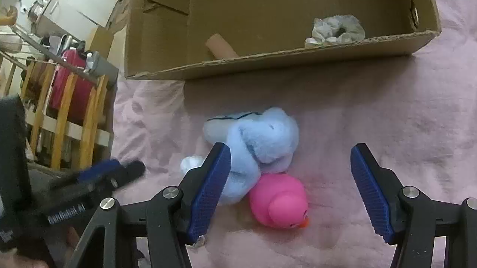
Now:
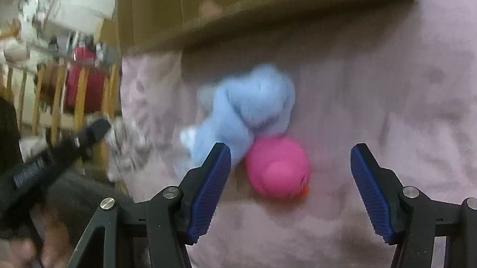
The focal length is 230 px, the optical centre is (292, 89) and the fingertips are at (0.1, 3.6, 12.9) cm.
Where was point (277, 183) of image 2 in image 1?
[281, 214]
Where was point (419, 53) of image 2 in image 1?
[413, 105]
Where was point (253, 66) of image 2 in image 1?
[265, 108]
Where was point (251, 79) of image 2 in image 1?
[264, 121]
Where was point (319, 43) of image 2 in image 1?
[323, 90]
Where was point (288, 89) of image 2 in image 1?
[294, 131]
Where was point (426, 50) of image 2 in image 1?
[419, 102]
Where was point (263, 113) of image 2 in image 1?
[275, 153]
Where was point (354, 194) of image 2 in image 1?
[349, 227]
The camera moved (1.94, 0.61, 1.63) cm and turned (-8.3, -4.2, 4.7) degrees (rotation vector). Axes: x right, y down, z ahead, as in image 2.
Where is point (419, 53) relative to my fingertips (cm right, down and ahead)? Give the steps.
Match in image 1: (413, 105)
Lens distortion: significant, but it mostly cancels in the depth
Corrected for the turn = (413, 105) rotated by (8.3, 4.2, -4.7) degrees = (435, 60)
Disparity in x = 435 − 419 = 16 px
Pixels from centre = 435 − 292 = 143 px
Depth = (focal length × move right − pixels from centre × move ahead) / disparity = (230 × 1.94 − 143 × 1.63) / 16 = (446.2 − 233.09) / 16 = 213.11 / 16 = 13.3 cm
Right of the camera ≈ 8.4 cm
Down from the camera ≈ -2.4 cm
Offset = (right, down, depth) − fingertips = (8.4, -2.4, 13.3) − (0.1, 3.6, 12.9) = (8.3, -6.0, 0.4) cm
Between the fingers? no
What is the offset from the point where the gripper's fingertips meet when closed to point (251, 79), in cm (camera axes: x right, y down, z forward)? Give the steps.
Match in image 1: (264, 121)
Lens distortion: small
Corrected for the turn = (264, 121) rotated by (8.3, 4.2, -4.7) degrees = (283, 89)
Disparity in x = 283 − 251 = 32 px
Pixels from centre = 283 − 292 = -9 px
Depth = (focal length × move right − pixels from centre × move ahead) / disparity = (230 × 1.94 − (-9) × 1.63) / 32 = (446.2 − (-14.67)) / 32 = 460.87 / 32 = 14.4 cm
Right of the camera = (x − centre x) × depth / focal length = (251 − 292) × 14.4 / 230 = -2.6 cm
Down from the camera = (y − centre y) × depth / focal length = (79 − 89) × 14.4 / 230 = -0.6 cm
Offset = (right, down, depth) − fingertips = (-2.6, -0.6, 14.4) − (0.1, 3.6, 12.9) = (-2.7, -4.2, 1.5) cm
Between the fingers? no
